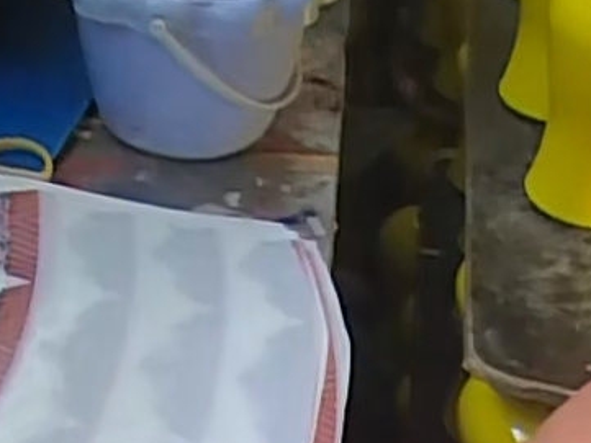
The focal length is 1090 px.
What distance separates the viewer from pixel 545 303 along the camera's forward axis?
683 millimetres

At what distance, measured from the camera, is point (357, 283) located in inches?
49.25

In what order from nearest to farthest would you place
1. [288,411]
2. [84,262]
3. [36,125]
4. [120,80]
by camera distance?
[288,411] → [84,262] → [120,80] → [36,125]

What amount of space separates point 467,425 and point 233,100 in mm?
279

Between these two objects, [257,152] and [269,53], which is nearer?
[269,53]

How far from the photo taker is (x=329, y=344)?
0.529 meters

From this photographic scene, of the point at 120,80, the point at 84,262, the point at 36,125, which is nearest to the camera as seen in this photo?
the point at 84,262

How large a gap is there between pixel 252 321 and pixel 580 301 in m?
0.252

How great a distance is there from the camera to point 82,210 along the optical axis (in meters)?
0.570

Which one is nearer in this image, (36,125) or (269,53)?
(269,53)

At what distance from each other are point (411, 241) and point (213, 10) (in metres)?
0.754

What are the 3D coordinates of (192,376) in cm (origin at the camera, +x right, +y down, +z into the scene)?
(-4.7, 7.1, 49.8)

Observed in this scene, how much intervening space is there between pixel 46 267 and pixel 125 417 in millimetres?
102

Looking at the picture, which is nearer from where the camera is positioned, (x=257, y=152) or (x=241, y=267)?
(x=241, y=267)

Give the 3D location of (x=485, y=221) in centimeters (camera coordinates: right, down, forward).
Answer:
(12.7, 0.0, 74.9)

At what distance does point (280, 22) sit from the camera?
564mm

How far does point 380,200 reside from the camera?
1.249 metres

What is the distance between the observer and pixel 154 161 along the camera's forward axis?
0.631m

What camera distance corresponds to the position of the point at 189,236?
58.2 cm

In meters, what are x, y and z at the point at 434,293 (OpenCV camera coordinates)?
(0.159, 0.082, 1.278)

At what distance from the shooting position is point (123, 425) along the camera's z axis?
1.533ft

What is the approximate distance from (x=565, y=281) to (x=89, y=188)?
310 millimetres

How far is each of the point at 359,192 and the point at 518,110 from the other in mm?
376
